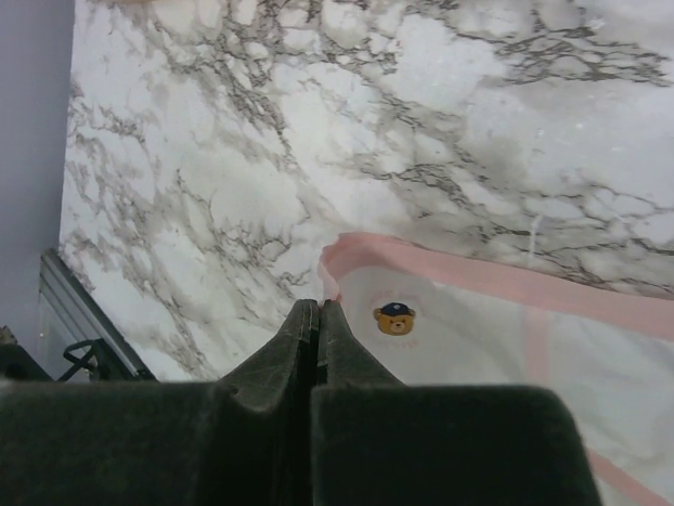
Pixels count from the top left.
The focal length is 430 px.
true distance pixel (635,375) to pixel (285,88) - 25.0 centimeters
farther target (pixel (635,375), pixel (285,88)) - pixel (285,88)
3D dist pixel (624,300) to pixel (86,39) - 54.2 centimeters
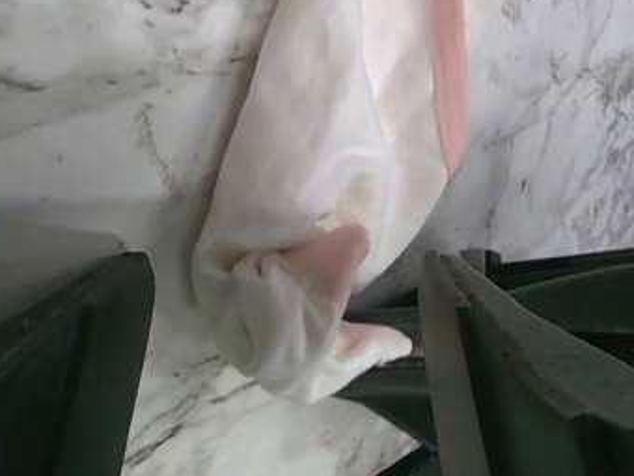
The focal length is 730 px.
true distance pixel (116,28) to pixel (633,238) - 62.4 centimeters
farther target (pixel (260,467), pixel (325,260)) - pixel (260,467)
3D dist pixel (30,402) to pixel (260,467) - 16.1 centimeters
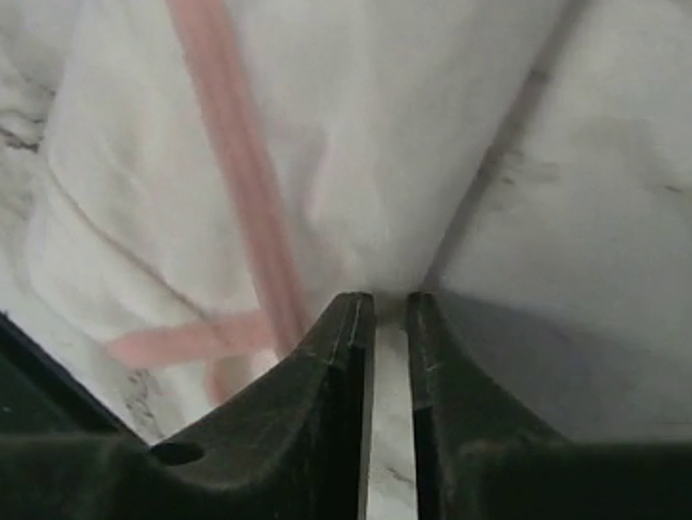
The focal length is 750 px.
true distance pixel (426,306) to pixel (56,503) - 9.9 centimeters
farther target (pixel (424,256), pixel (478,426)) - pixel (424,256)
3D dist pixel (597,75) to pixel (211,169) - 8.6 centimeters
